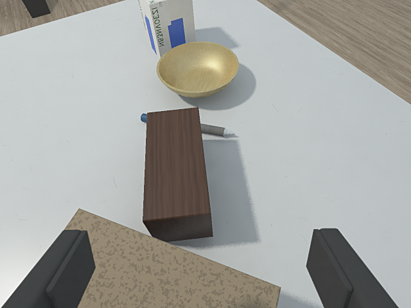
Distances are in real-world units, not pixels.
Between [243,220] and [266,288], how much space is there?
8.9 cm

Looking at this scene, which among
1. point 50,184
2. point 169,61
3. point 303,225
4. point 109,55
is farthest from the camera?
point 109,55

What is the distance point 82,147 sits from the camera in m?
0.296

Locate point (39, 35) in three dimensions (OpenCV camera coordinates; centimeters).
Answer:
(-27.0, -19.3, 43.8)

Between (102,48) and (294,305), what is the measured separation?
0.407m

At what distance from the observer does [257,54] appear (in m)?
0.378

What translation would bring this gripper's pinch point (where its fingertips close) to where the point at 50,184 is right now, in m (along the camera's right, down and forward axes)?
(-0.153, -0.002, 0.176)

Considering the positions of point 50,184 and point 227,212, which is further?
point 50,184

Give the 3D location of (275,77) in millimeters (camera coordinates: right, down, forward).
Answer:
(90, -98, 346)

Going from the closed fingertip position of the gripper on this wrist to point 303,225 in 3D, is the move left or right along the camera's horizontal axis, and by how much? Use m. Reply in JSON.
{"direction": "right", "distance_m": 0.086}

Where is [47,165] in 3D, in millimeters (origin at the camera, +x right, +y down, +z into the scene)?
(-166, 12, 284)

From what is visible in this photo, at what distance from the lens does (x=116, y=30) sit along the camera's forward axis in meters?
0.435

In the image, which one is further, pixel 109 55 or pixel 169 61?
pixel 109 55

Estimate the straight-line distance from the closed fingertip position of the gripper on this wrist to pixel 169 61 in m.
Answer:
0.298

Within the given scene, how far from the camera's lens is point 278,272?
21.1 cm

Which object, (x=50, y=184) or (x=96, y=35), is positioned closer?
(x=50, y=184)

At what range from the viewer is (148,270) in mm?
158

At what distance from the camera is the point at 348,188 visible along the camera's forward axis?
250mm

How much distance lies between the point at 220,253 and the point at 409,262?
5.79 inches

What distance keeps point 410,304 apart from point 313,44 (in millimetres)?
326

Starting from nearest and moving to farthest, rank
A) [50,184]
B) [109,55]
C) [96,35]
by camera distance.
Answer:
[50,184] < [109,55] < [96,35]

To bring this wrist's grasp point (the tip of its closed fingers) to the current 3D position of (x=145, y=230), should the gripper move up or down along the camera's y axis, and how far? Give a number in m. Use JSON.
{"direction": "down", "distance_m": 0.034}

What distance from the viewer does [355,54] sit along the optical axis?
67.33 inches

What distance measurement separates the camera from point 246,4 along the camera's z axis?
46.2 centimetres

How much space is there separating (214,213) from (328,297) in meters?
0.167

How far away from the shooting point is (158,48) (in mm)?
361

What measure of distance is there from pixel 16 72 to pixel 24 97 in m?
0.063
